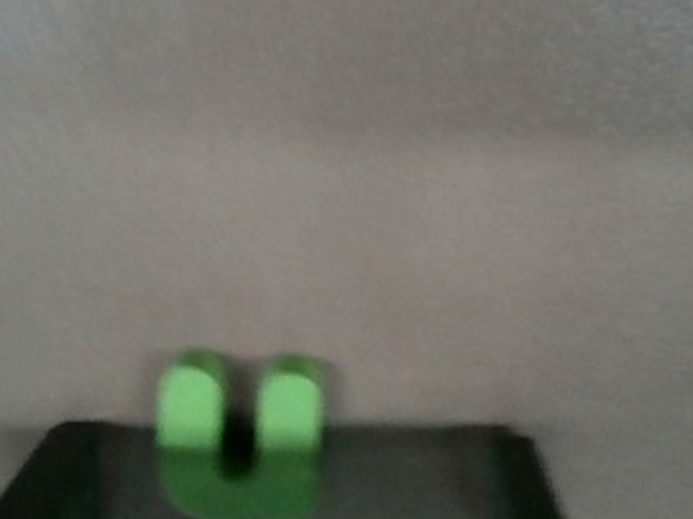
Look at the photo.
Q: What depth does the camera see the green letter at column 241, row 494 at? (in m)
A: Around 0.149 m.
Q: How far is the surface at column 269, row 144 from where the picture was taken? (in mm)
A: Roughly 145 mm from the viewpoint.
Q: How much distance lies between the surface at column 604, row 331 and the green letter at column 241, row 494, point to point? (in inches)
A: Close to 2.3 in.
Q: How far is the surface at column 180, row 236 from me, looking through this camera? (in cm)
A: Close to 14.9 cm.
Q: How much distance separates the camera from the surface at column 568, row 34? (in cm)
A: I'd estimate 14.1 cm.
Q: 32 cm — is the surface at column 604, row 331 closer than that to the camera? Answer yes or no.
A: Yes
